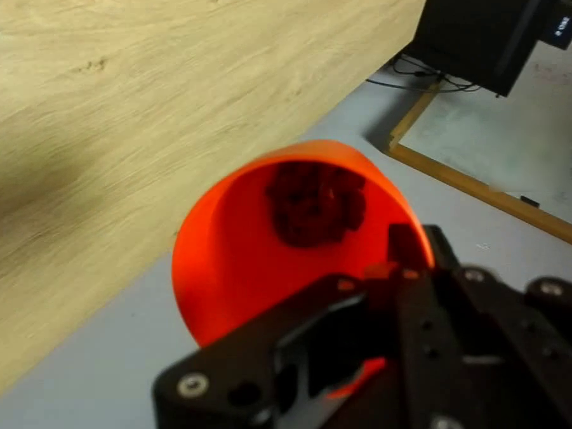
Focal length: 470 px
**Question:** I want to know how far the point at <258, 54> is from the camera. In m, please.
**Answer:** 0.520 meters

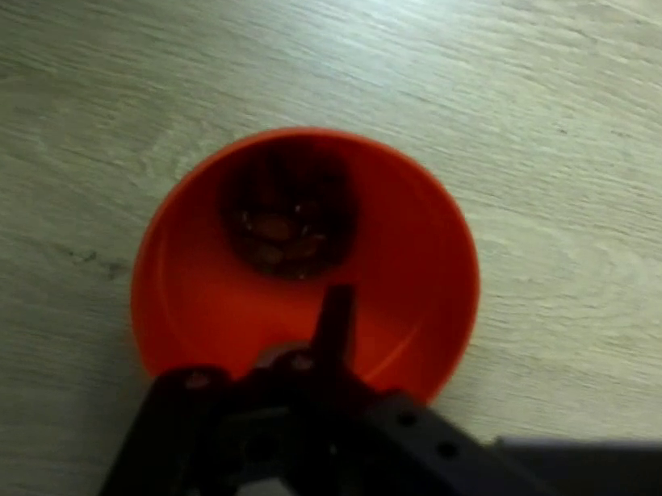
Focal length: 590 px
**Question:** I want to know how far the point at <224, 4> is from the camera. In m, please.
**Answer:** 0.252 meters

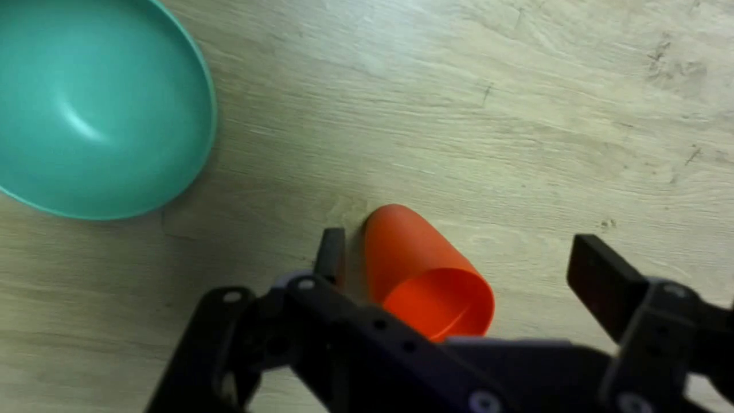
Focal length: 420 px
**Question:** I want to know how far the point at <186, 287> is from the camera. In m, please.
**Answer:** 0.383 meters

